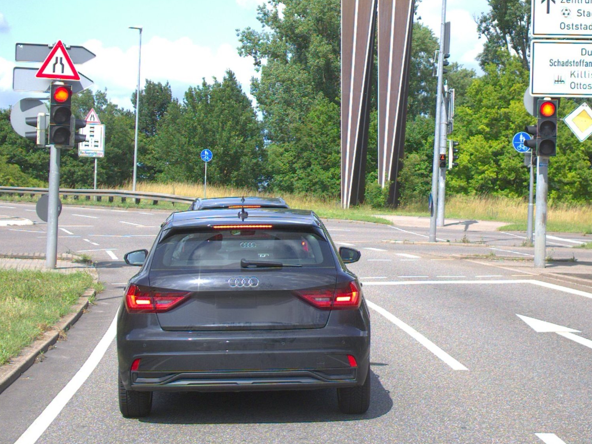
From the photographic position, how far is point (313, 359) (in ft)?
28.4

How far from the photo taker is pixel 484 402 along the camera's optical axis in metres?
9.86

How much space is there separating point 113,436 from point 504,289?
506 inches

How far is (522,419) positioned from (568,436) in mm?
532

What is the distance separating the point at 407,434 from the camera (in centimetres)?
864

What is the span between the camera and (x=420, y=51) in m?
66.8

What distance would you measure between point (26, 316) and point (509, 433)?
7543 mm

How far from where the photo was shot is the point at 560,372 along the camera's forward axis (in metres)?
11.6

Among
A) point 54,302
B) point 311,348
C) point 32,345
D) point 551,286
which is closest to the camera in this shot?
point 311,348

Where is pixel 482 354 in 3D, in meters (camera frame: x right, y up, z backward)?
(1.78, -1.25, -12.85)

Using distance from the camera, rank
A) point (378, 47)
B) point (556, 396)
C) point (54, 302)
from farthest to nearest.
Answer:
point (378, 47) > point (54, 302) > point (556, 396)

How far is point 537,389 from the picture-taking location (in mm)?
10513

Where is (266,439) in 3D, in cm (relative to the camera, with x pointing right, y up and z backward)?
(-19, -135, -842)

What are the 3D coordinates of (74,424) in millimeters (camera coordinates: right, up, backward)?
(-1474, -1339, -9010)

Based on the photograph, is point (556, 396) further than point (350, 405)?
Yes

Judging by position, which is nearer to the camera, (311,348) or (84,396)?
(311,348)

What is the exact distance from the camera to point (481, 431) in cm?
873

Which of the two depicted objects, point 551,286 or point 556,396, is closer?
point 556,396

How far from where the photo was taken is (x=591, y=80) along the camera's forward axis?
2639 cm

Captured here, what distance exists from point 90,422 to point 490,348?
523cm

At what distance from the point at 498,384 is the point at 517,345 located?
9.30ft

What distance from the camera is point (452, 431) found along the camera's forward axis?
8769 millimetres

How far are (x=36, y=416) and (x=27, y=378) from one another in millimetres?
1713
